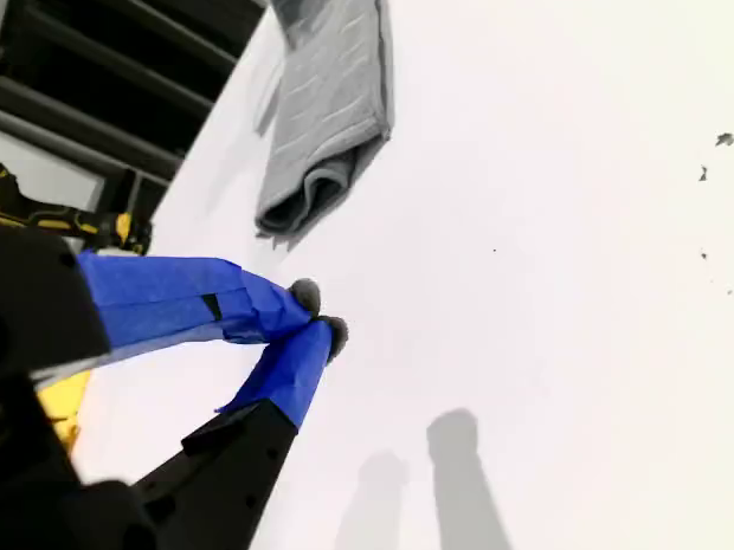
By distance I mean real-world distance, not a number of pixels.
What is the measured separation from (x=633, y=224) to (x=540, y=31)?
0.332ft

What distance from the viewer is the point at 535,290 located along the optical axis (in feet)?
0.508

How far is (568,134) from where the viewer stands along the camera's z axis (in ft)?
0.546

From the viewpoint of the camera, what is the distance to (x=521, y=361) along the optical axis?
0.492 feet

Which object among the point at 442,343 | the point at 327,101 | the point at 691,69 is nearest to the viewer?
the point at 691,69

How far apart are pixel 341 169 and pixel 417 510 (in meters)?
0.192

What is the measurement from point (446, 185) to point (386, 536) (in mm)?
131

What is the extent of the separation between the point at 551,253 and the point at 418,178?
0.320ft

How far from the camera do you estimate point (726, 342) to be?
0.106 metres

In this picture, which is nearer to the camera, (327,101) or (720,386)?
(720,386)

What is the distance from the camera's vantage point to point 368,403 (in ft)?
0.691

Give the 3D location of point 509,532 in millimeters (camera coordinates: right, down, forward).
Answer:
(35, 63, 132)

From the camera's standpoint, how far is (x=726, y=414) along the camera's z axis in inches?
3.99

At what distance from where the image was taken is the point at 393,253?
235 millimetres

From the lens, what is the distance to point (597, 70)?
165mm

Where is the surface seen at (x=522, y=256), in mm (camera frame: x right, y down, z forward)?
(48, -6, 165)

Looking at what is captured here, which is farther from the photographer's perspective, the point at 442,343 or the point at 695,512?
the point at 442,343

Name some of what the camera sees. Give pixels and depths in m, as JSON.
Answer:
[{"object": "towel", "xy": [329, 109], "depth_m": 0.337}]
